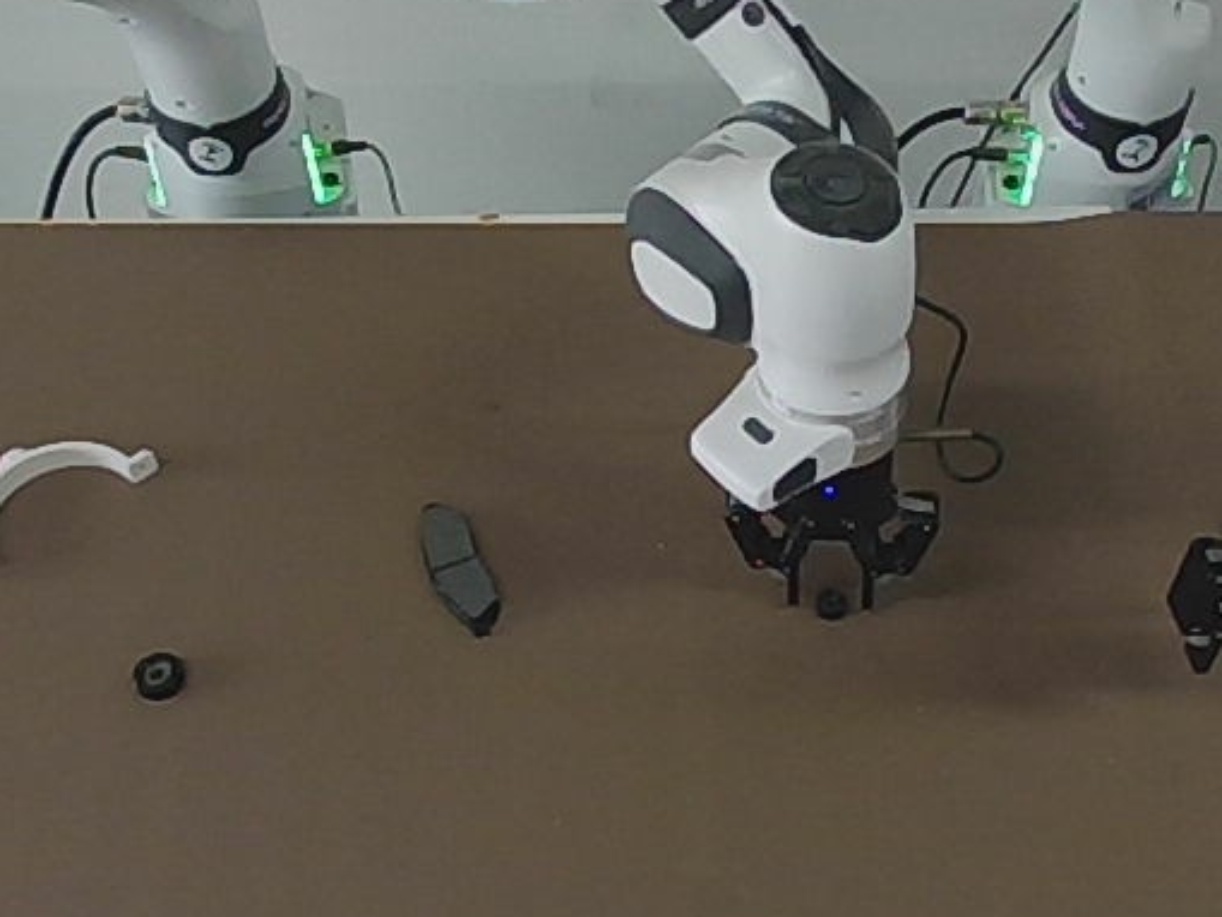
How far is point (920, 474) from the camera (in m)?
1.10
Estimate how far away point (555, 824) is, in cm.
92.3
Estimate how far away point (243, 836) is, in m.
0.92
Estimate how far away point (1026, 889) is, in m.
0.90
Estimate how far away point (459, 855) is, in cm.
91.2
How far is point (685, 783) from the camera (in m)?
0.94
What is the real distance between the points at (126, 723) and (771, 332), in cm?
49.9
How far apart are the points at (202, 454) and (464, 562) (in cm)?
22.6
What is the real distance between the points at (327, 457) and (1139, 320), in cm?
64.2
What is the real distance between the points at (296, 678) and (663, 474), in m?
0.30
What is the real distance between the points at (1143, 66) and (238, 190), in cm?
80.0
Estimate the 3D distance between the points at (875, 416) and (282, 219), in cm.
74.5
